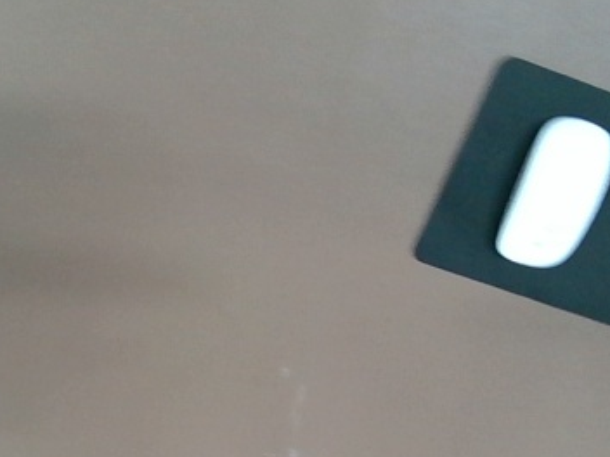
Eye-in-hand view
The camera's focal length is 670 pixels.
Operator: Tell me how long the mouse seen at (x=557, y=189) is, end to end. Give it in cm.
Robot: 11.1 centimeters.
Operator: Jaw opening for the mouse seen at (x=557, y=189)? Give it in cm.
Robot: Roughly 6.3 centimeters.
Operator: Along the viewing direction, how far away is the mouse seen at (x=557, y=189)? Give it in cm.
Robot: Approximately 48.7 centimeters.
